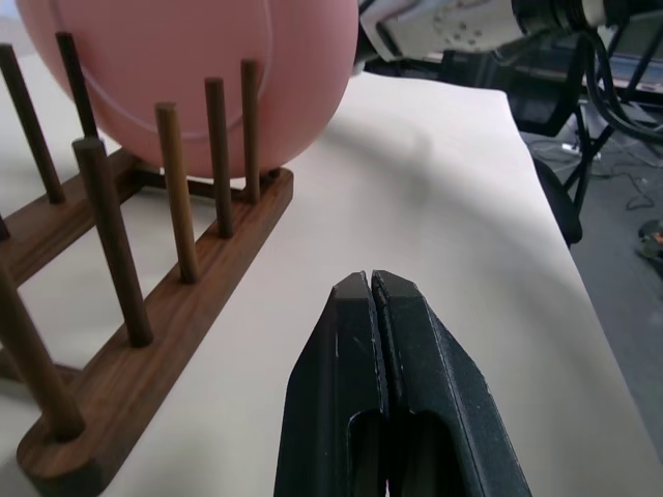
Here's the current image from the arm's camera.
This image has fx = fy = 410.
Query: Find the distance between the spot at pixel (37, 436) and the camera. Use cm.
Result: That's 12.5 cm.
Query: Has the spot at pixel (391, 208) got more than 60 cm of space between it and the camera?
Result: No.
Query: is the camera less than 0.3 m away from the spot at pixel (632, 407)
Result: Yes.
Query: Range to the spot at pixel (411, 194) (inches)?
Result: It's 12.4 in away.
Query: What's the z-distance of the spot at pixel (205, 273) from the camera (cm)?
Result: That's 19.3 cm.
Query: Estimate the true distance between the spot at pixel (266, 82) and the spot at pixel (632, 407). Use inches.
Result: My estimate is 9.0 in.
